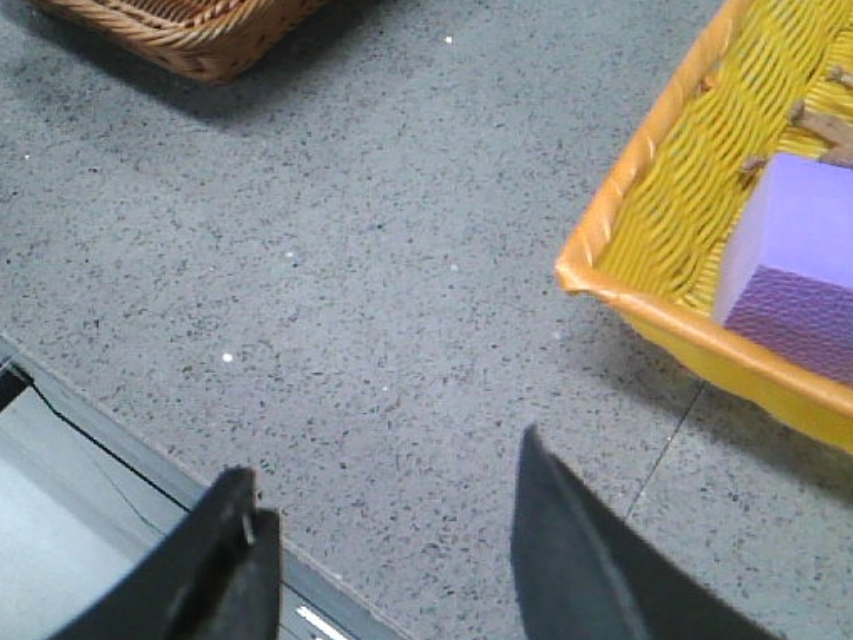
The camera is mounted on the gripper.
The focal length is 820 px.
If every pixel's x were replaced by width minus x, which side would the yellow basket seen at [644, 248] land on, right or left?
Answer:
Left.
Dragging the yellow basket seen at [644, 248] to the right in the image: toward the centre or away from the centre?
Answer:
Away from the centre.
